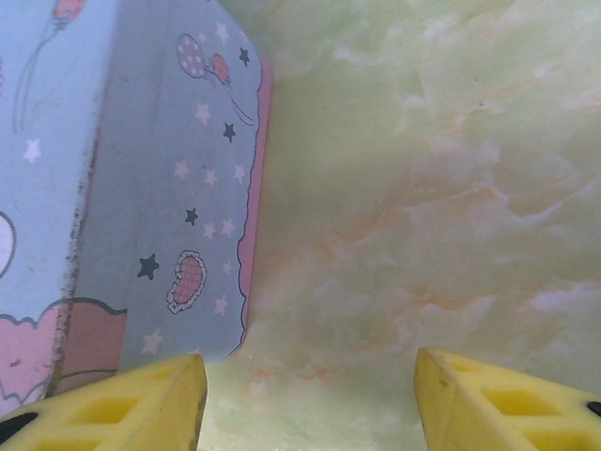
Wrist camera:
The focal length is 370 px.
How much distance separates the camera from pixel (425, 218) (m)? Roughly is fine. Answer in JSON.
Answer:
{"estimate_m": 0.12}
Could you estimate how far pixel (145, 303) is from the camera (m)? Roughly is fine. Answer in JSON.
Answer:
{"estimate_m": 0.09}
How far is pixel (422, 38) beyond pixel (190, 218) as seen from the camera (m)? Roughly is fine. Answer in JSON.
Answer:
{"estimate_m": 0.02}
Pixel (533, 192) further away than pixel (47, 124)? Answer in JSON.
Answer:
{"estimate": true}
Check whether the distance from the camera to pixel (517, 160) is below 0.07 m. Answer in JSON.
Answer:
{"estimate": false}
